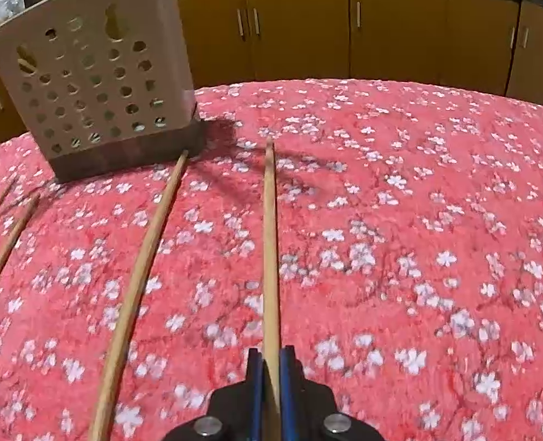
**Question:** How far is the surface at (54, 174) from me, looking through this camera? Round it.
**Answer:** 26cm

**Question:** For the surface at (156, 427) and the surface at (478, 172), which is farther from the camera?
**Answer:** The surface at (478, 172)

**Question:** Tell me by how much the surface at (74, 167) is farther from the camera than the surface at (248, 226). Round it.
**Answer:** 6cm

